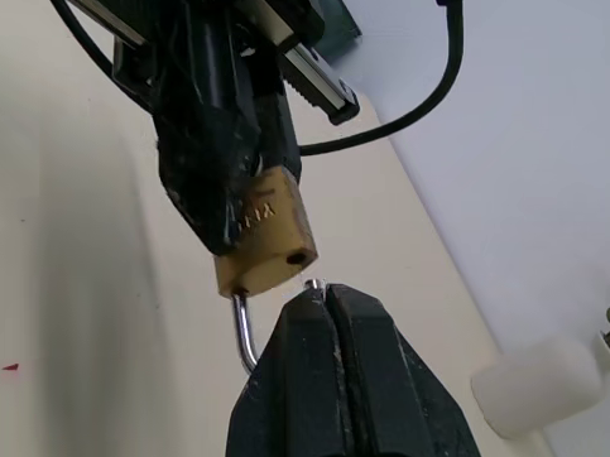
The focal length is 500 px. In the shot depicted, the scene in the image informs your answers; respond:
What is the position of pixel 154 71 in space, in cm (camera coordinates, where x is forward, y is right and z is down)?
(12.7, -3.9, -4.0)

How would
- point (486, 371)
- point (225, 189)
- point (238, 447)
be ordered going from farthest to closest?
point (486, 371), point (225, 189), point (238, 447)

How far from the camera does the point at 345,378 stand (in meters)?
0.07

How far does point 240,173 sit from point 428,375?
0.208 ft

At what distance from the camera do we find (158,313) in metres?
0.26

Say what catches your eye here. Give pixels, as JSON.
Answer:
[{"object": "shackle", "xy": [244, 332]}]

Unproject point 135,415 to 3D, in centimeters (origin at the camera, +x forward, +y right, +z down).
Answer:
(21.5, -7.6, 8.4)

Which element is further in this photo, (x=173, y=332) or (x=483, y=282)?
(x=483, y=282)

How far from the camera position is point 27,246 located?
226 millimetres

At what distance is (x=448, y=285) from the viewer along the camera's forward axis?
0.64 m

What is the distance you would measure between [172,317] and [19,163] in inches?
4.48

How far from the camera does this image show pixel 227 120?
11.4 cm

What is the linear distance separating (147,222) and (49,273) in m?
0.08

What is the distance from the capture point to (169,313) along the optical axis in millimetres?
265

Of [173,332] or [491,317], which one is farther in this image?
[491,317]

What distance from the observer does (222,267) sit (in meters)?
0.12

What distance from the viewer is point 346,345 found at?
0.239 ft

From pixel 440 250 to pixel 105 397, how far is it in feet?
1.86
